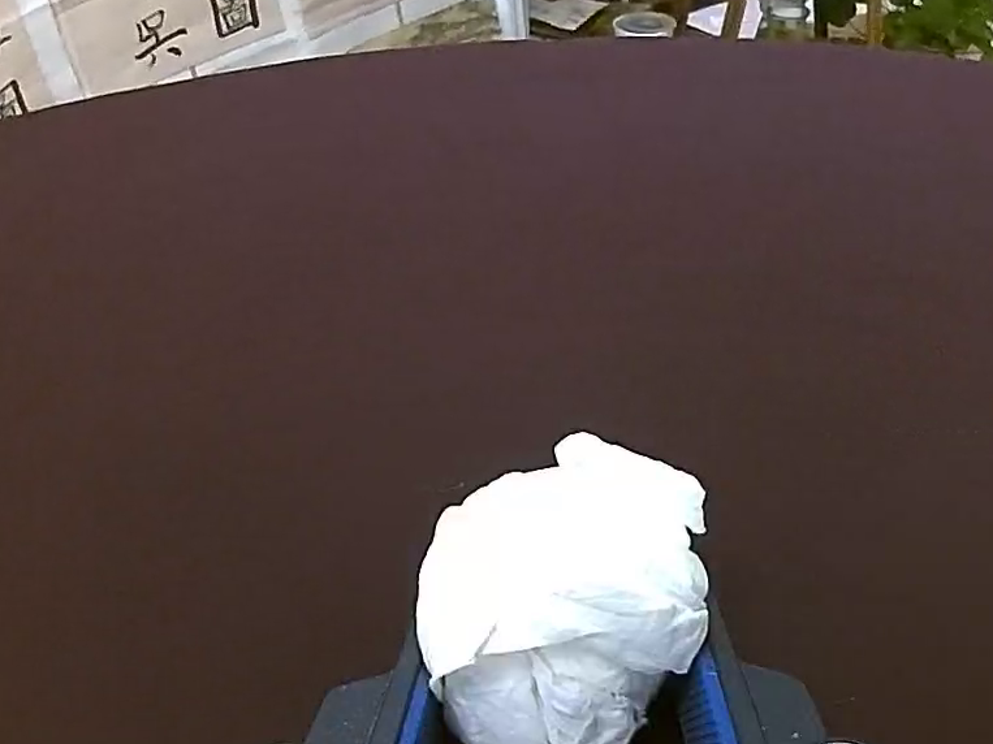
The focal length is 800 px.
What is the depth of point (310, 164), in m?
0.218
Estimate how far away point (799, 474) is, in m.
0.144
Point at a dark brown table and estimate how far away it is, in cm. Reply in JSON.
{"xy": [421, 271], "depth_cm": 18.4}
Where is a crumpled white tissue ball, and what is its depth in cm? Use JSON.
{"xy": [565, 623], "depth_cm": 9.4}
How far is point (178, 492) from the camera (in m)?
0.145
